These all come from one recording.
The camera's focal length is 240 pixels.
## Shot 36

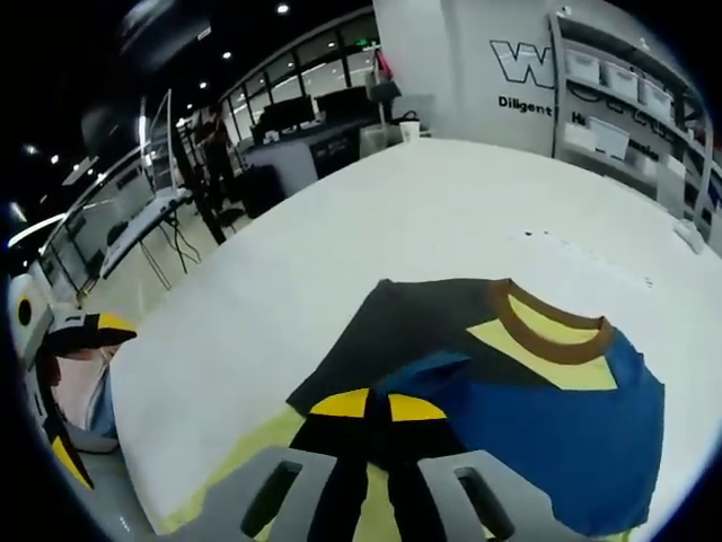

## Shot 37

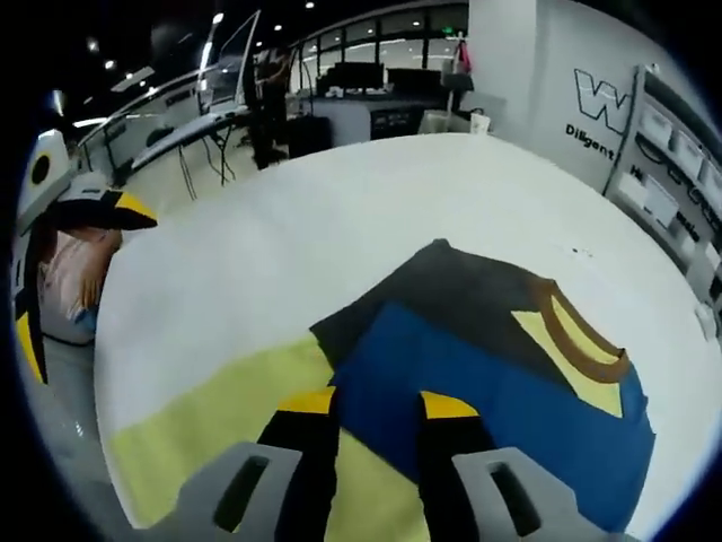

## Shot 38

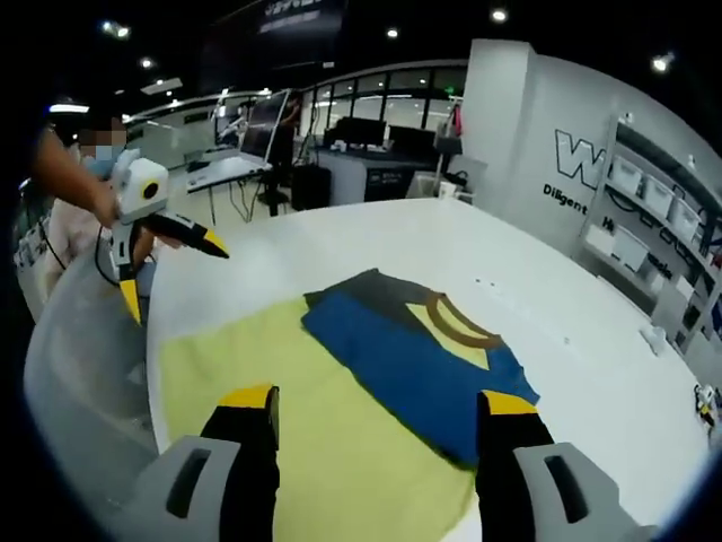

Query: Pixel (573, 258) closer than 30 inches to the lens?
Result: No.
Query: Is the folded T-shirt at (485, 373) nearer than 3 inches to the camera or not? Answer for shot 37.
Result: No.
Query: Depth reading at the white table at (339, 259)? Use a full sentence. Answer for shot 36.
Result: The photo places the white table at (339, 259) at a depth of 11.6 inches.
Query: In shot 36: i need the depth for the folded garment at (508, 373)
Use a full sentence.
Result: The folded garment at (508, 373) is at a depth of 6.1 inches.
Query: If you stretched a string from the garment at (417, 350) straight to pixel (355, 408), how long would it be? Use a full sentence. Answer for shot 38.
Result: The real-world distance between the garment at (417, 350) and pixel (355, 408) is approximately 4.4 inches.
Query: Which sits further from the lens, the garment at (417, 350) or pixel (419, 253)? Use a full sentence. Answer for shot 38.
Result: Between pixel (419, 253) and the garment at (417, 350), the object deeper in the scene is pixel (419, 253).
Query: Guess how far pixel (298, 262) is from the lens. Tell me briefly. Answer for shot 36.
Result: Pixel (298, 262) lies at roughly 12.0 inches from the camera.
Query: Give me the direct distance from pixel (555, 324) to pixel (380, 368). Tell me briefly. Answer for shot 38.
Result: As the crow flies, pixel (555, 324) to pixel (380, 368) is 14.8 inches.
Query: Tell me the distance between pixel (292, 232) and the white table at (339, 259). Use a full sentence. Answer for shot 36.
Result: As the crow flies, pixel (292, 232) to the white table at (339, 259) is 5.1 inches.
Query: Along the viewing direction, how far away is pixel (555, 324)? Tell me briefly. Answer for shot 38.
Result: The photo places pixel (555, 324) at a depth of 14.8 inches.
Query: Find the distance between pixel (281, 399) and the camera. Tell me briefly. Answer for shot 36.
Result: The scene depth at pixel (281, 399) is 6.7 inches.
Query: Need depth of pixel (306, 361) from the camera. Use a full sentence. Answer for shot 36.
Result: Relative to the camera, pixel (306, 361) sits at a depth of 7.7 inches.
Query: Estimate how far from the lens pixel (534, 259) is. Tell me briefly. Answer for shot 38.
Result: The scene depth at pixel (534, 259) is 24.7 inches.
